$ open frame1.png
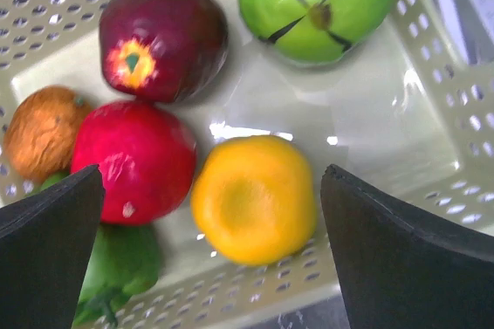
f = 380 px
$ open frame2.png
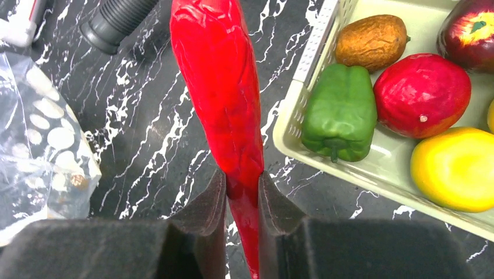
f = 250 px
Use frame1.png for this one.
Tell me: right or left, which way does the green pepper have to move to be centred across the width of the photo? Right
